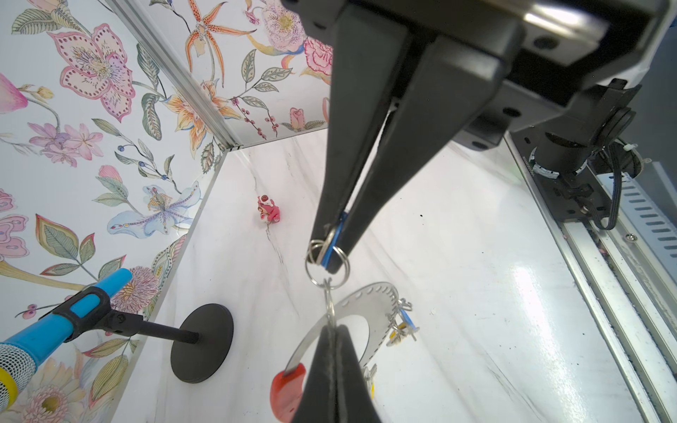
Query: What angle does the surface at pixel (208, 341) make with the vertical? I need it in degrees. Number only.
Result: 82
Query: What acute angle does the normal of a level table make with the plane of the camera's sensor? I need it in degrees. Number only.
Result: 52
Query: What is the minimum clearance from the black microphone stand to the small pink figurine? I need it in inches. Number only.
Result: 6.6
